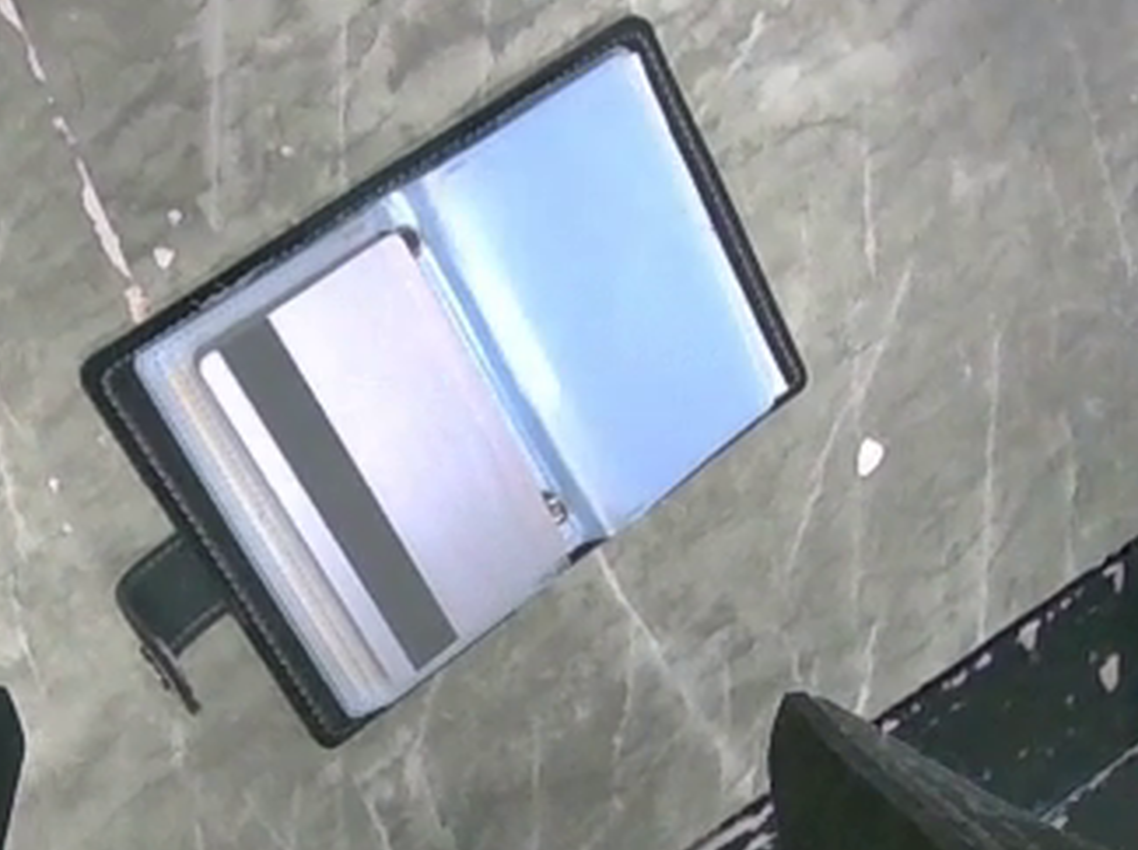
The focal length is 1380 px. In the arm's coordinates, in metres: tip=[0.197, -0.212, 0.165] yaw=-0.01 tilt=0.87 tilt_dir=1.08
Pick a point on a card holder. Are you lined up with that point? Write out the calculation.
Card holder: at (453, 383)
Spot straight below the gripper: (106, 562)
Gap right in the image ≈ 0.077 m
Gap up in the image ≈ 0.038 m
Image right, in the arm's axes = (cos(yaw), sin(yaw)) = (cos(-0.01), sin(-0.01)) = (1.000, -0.010)
Image up, in the arm's axes = (-sin(yaw), cos(yaw)) = (0.010, 1.000)
Move = gap right · image right + gap up · image up = 0.077 · (1.000, -0.010) + 0.038 · (0.010, 1.000) = (0.077, 0.037) m
Target = tip + move = (0.197, -0.212) + (0.077, 0.037) = (0.274, -0.175) m
Distance to move = √(0.077² + 0.037²) = 0.085 m
Lined up (within 0.02 m)? 0.085 ≥ 0.02, so no
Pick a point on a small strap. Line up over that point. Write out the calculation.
Small strap: at (173, 596)
Spot straight below the gripper: (106, 562)
Gap right in the image ≈ 0.014 m
Gap up in the image ≈ -0.008 m
Image right, in the arm's axes = (cos(yaw), sin(yaw)) = (cos(-0.01), sin(-0.01)) = (1.000, -0.010)
Image up, in the arm's axes = (-sin(yaw), cos(yaw)) = (0.010, 1.000)
Move = gap right · image right + gap up · image up = 0.014 · (1.000, -0.010) + (-0.008) · (0.010, 1.000) = (0.014, -0.008) m
Target = tip + move = (0.197, -0.212) + (0.014, -0.008) = (0.211, -0.220) m
Distance to move = √(0.014² + (-0.008)²) = 0.016 m
Lined up already (within 0.02 m)? 0.016 < 0.02, so yes
